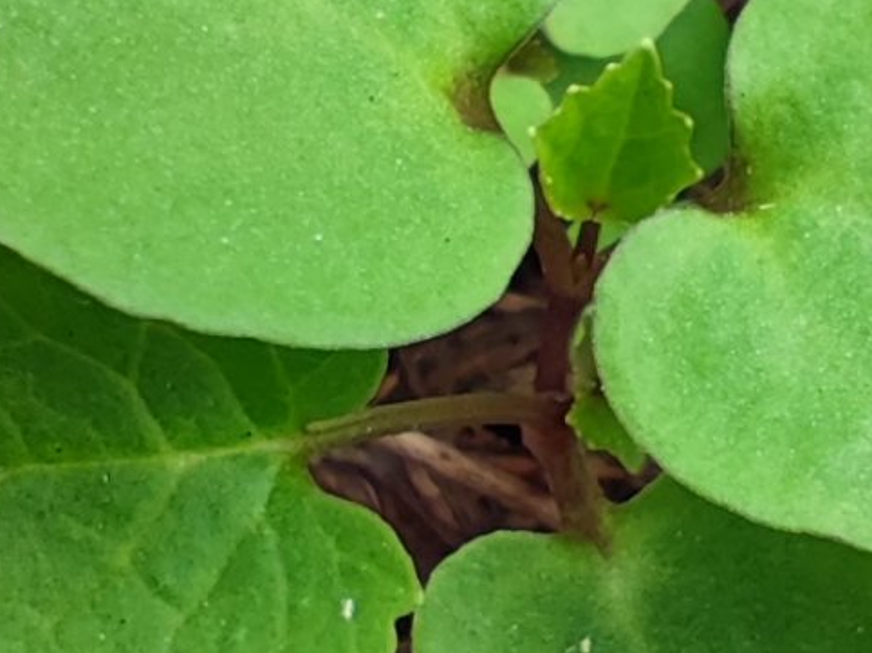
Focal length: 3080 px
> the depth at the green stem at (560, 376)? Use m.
about 0.139 metres
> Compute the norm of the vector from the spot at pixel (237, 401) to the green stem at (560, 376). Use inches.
about 0.6 inches
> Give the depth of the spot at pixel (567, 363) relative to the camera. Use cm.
about 13.9 centimetres
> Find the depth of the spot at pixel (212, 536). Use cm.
about 13.4 centimetres
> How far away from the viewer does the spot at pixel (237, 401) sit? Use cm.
about 13.5 centimetres
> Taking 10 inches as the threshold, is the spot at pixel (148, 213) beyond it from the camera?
no
